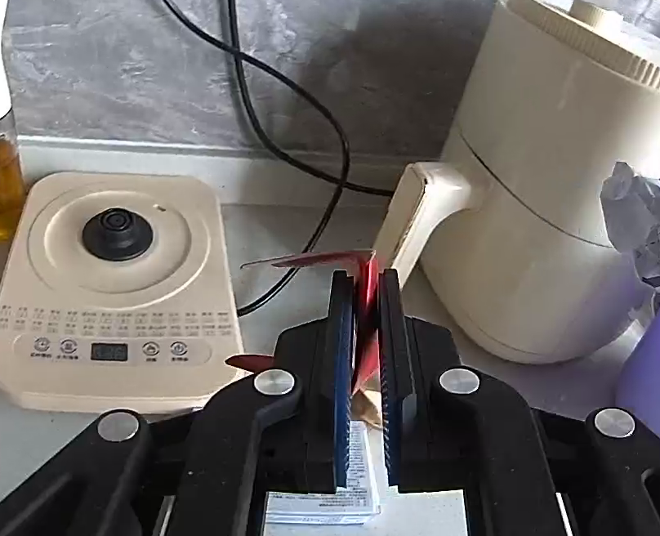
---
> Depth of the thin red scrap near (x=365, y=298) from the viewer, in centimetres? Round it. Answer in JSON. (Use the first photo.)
{"result_cm": 12}
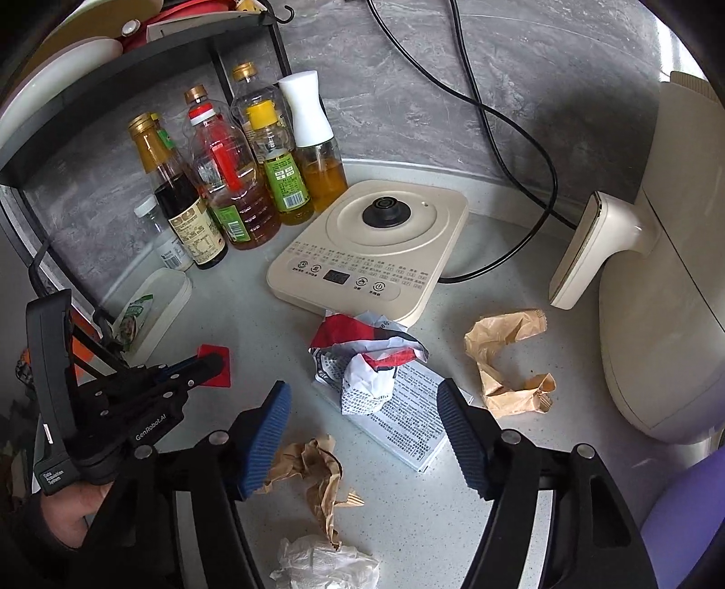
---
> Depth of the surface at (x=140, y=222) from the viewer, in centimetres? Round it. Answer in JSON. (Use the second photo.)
{"result_cm": 33}
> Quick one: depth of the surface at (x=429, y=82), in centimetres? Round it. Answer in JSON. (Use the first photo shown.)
{"result_cm": 45}
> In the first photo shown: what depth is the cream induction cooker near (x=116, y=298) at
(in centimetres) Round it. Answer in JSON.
{"result_cm": 32}
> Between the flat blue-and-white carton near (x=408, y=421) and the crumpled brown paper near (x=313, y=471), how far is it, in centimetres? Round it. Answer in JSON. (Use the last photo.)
{"result_cm": 7}
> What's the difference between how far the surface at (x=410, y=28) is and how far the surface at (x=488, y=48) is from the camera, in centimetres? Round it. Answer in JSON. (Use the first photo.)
{"result_cm": 7}
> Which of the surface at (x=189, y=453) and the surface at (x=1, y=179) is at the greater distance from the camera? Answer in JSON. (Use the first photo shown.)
{"result": "surface at (x=1, y=179)"}
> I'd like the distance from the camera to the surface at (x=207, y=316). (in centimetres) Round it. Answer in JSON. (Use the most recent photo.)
{"result_cm": 31}
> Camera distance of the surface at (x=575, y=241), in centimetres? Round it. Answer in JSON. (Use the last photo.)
{"result_cm": 17}
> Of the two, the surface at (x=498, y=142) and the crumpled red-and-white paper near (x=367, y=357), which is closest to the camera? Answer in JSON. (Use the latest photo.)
{"result": "crumpled red-and-white paper near (x=367, y=357)"}
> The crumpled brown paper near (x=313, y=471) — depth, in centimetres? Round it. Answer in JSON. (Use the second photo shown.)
{"result_cm": 16}
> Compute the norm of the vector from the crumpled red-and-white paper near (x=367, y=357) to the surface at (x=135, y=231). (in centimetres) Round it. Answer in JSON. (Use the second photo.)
{"result_cm": 44}
